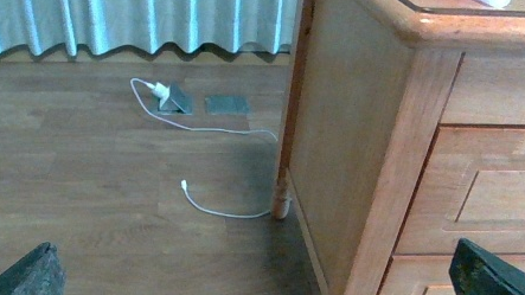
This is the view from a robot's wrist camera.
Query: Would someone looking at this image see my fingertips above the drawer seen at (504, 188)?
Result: no
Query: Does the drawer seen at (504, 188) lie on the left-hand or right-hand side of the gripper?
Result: right
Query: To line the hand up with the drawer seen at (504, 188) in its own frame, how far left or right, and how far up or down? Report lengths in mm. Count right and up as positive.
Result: (270, -164)
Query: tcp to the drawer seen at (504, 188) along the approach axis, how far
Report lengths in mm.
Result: 290
